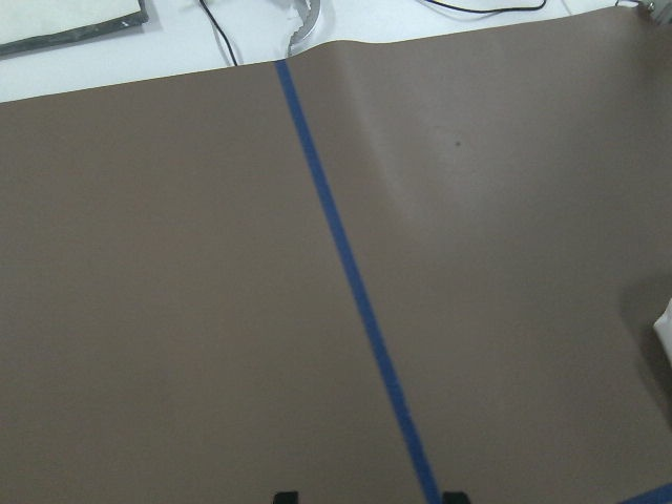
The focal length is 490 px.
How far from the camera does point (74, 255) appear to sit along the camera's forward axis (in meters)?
0.337

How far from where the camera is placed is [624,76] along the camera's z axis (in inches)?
17.61

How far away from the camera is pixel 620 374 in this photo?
1.107ft

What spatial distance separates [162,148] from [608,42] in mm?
419

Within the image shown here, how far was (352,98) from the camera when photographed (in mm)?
410

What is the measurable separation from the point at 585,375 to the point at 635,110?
0.823ft

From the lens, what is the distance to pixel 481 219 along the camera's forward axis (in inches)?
14.79

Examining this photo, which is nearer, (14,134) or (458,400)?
(458,400)

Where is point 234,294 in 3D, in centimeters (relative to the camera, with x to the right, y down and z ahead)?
(-7.0, 2.7, 33.6)

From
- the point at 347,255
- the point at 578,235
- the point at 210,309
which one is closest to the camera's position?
the point at 210,309

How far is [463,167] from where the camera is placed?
0.393 meters

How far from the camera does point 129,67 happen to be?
0.533 metres

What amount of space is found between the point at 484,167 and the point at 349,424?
0.227 meters

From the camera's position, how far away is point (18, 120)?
374 mm

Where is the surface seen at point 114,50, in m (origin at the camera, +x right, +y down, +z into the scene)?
(-0.245, -0.226, 0.539)

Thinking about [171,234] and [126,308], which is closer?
[126,308]

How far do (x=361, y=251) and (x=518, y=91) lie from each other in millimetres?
212

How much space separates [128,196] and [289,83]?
0.160 meters

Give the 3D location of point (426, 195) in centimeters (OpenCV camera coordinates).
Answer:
(7.0, -4.6, 38.0)

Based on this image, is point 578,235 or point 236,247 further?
point 578,235

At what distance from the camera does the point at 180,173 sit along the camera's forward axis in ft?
1.208

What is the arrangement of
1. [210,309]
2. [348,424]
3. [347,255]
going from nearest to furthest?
[348,424] < [210,309] < [347,255]

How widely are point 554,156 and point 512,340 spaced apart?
0.166 m
